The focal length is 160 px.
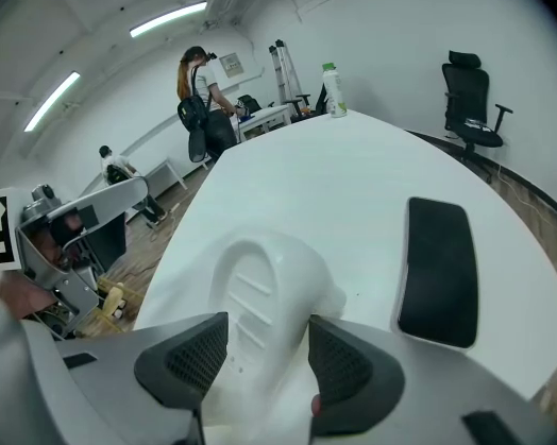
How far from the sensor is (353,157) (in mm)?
309

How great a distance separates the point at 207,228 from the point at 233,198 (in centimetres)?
9.2

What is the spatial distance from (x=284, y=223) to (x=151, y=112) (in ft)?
14.04

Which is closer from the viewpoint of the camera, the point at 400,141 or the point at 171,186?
the point at 400,141

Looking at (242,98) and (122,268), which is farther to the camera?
(242,98)

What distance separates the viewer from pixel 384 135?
0.34 meters

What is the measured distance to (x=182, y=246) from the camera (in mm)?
286

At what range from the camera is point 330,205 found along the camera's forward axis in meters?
0.23

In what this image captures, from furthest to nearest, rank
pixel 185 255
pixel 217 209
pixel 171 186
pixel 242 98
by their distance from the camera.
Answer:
pixel 171 186 → pixel 242 98 → pixel 217 209 → pixel 185 255

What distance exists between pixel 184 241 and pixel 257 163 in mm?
290

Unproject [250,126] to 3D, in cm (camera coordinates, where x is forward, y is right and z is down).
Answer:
(136.5, -24.9, -89.4)

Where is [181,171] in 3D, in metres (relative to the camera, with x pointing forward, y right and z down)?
(3.517, -2.397, -1.313)

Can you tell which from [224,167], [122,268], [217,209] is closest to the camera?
[217,209]

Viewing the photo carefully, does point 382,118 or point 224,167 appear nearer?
point 224,167

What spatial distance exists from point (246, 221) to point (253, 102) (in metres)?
3.49

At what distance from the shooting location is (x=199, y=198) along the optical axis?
0.42 m

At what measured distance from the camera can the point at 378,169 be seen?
0.852 ft

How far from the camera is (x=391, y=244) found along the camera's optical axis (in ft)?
0.53

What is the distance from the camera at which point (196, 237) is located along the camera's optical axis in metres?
0.29

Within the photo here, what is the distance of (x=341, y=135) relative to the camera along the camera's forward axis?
406mm

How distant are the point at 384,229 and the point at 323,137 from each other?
0.36 meters

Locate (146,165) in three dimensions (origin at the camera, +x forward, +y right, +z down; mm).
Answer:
(2944, -3034, -1400)

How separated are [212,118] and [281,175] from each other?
3.790ft
